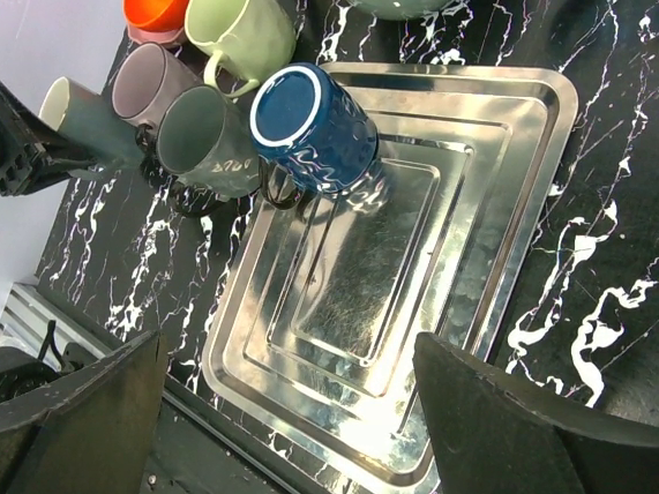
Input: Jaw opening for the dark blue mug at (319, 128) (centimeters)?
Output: 8.1
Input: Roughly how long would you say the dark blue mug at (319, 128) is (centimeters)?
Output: 11.6
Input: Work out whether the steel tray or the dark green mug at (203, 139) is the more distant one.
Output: dark green mug
